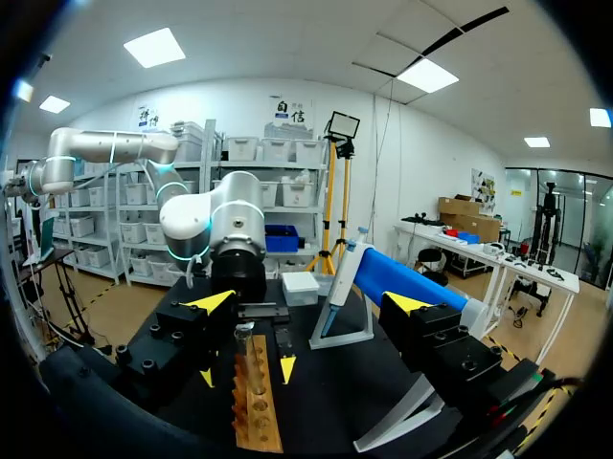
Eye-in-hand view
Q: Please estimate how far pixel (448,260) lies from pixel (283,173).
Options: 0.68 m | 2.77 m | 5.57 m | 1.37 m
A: 2.77 m
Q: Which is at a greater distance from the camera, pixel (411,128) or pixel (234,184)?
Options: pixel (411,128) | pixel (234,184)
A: pixel (411,128)
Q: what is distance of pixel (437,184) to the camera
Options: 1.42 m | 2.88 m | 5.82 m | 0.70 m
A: 2.88 m
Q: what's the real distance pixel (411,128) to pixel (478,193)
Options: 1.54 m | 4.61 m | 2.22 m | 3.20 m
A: 2.22 m
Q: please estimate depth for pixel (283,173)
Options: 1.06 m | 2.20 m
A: 2.20 m
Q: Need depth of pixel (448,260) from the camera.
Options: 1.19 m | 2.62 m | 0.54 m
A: 2.62 m
